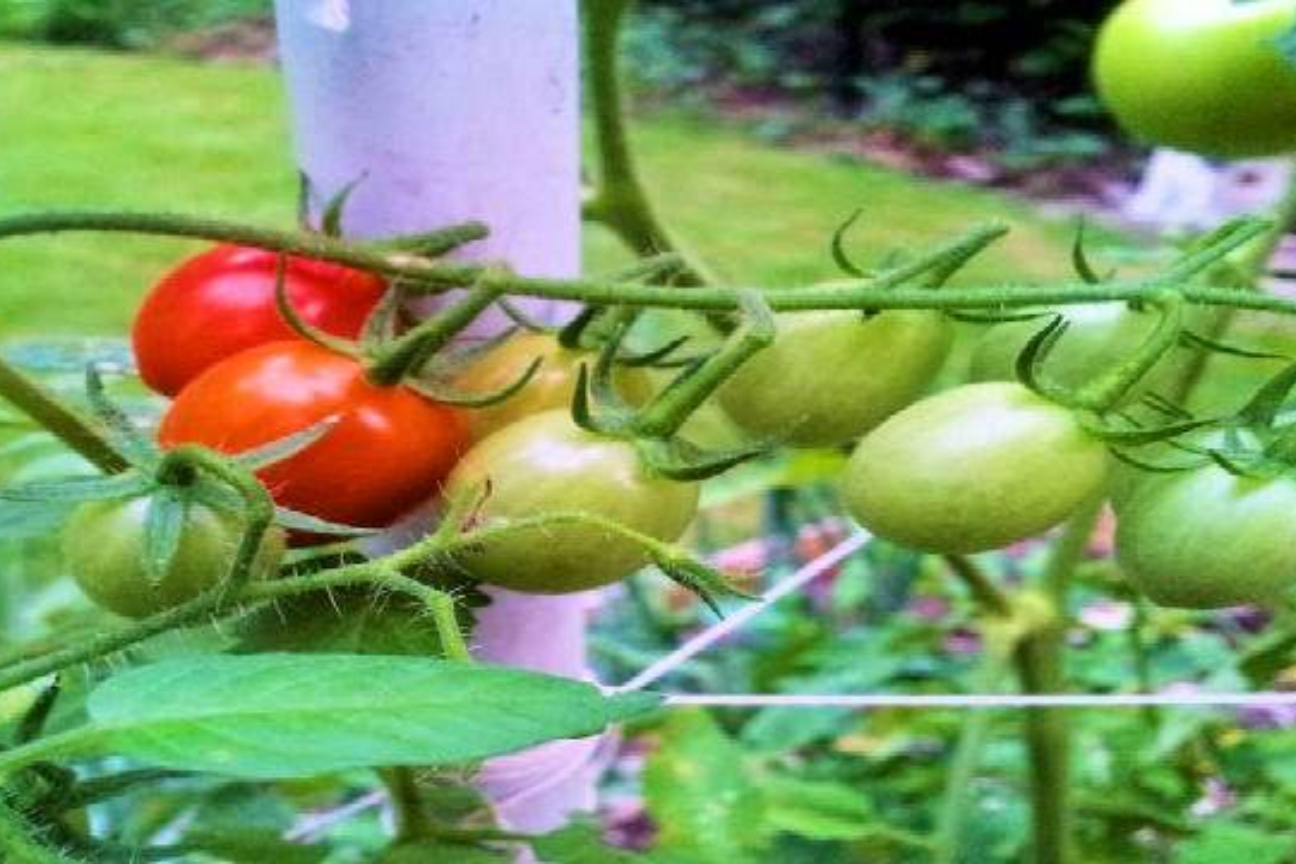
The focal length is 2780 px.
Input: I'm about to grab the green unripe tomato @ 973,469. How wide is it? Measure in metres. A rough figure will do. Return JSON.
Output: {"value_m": 0.02}
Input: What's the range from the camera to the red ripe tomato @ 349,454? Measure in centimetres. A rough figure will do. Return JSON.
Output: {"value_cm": 34}
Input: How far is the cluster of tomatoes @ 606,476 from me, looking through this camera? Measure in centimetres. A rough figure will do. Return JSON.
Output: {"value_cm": 33}
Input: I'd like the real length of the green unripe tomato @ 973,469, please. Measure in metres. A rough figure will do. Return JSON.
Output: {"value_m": 0.03}
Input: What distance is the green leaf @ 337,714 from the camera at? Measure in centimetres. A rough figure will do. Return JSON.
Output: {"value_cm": 26}
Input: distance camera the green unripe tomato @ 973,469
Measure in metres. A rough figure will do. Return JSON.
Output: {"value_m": 0.32}
